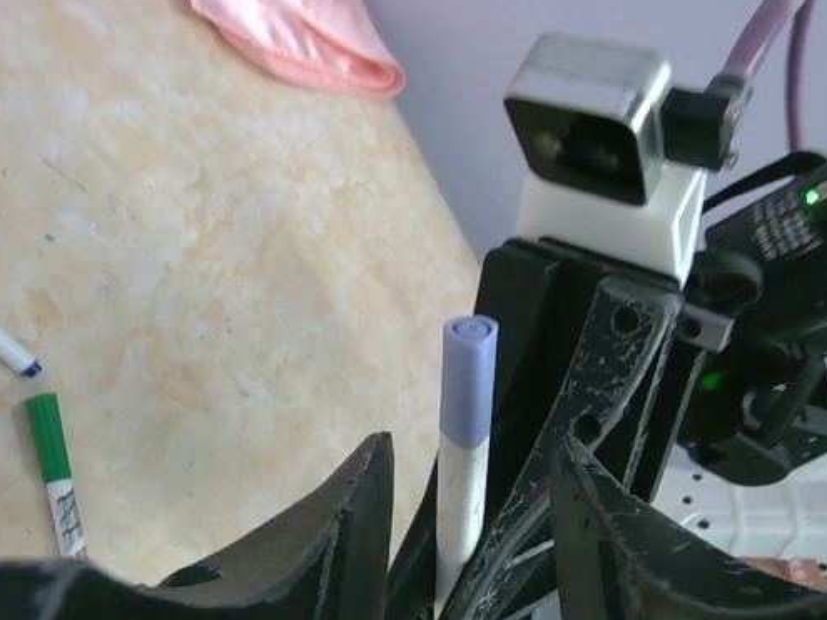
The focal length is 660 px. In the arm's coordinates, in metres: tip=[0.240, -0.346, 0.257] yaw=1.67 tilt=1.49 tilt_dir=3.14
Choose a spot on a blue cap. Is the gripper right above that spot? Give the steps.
Blue cap: at (468, 371)
Going straight down, the gripper lands at: (457, 458)
Offset right in the picture ≈ -0.012 m
Offset up in the picture ≈ 0.012 m
Picture right, in the arm's axes = (cos(yaw), sin(yaw)) = (cos(1.67), sin(1.67)) = (-0.099, 0.995)
Picture up, in the arm's axes = (-sin(yaw), cos(yaw)) = (-0.995, -0.099)
Move = offset right * picture right + offset up * picture up = -0.012 * (-0.099, 0.995) + 0.012 * (-0.995, -0.099) = (-0.011, -0.013) m
New position = tip + move = (0.240, -0.346) + (-0.011, -0.013) = (0.229, -0.359) m
Distance to move = sqrt((-0.011)^2 + (-0.013)^2) = 0.017 m
Lined up (within 0.02 m)? 0.017 < 0.02, so yes
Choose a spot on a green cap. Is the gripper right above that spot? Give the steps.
Green cap: at (45, 416)
Going straight down, the gripper lands at: (457, 458)
Offset right in the picture ≈ -0.023 m
Offset up in the picture ≈ 0.074 m
Picture right, in the arm's axes = (cos(yaw), sin(yaw)) = (cos(1.67), sin(1.67)) = (-0.099, 0.995)
Picture up, in the arm's axes = (-sin(yaw), cos(yaw)) = (-0.995, -0.099)
Move = offset right * picture right + offset up * picture up = -0.023 * (-0.099, 0.995) + 0.074 * (-0.995, -0.099) = (-0.071, -0.030) m
New position = tip + move = (0.240, -0.346) + (-0.071, -0.030) = (0.169, -0.376) m
Distance to move = sqrt((-0.071)^2 + (-0.030)^2) = 0.077 m
Lined up (within 0.02 m)? 0.077 >= 0.02, so no
